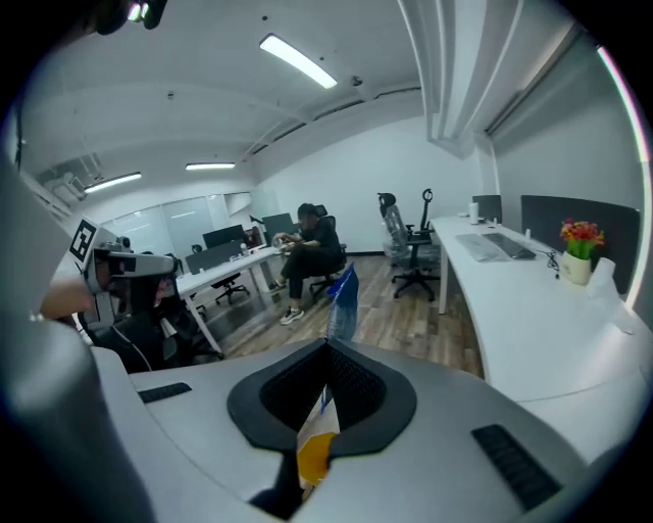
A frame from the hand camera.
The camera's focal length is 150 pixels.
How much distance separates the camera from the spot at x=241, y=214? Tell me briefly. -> About 13.8 ft.
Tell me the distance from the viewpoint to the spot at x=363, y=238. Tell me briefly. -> Approximately 10.6 ft.
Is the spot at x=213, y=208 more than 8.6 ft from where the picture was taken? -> yes
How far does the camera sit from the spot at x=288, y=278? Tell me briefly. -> The camera is 5.4 ft from the spot at x=288, y=278.
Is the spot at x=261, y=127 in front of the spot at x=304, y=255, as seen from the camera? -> no
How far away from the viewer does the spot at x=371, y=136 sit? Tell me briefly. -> Roughly 7.8 ft.
